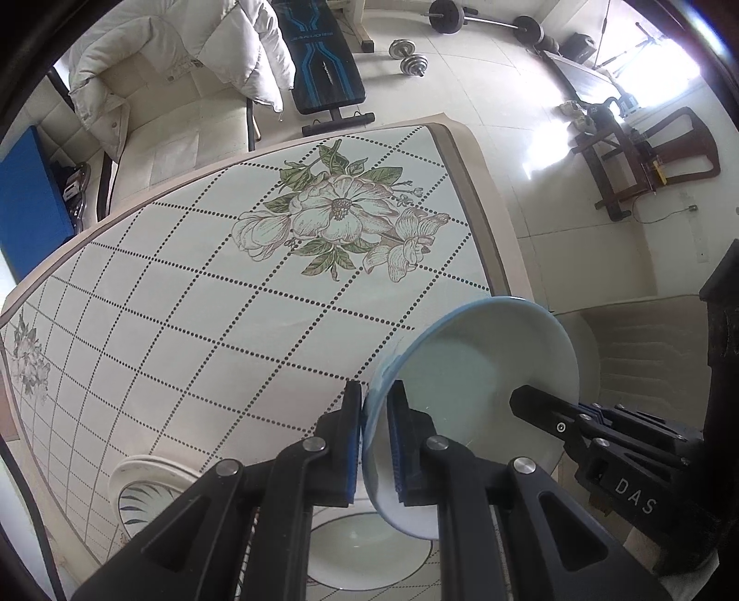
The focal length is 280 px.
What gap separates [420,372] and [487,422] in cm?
5.6

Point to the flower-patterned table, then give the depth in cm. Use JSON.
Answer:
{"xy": [185, 301], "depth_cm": 21.7}

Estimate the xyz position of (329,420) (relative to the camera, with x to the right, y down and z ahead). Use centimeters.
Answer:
(-1.4, 3.6, 9.0)

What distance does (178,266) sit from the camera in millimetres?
216

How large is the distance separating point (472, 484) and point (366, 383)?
0.603 ft

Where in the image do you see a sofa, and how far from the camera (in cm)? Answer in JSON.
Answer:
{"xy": [178, 127], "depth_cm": 47.5}

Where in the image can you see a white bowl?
[370,550]

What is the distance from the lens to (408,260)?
24.5cm

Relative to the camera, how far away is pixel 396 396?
10.0cm

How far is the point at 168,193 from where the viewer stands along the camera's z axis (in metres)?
0.213

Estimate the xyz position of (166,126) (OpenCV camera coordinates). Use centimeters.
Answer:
(-53.2, -48.7, 46.6)

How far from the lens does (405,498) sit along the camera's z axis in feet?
0.207

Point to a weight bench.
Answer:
(324, 60)

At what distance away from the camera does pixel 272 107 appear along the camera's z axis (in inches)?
22.83

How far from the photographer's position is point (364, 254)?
9.45 inches

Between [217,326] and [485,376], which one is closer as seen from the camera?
[485,376]

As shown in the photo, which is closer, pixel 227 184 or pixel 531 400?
pixel 531 400

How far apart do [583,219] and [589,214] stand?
0.092m

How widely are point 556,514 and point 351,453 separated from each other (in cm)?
6.0

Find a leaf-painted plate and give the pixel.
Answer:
[148,490]

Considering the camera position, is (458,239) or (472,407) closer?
(472,407)

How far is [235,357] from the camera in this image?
0.223 meters
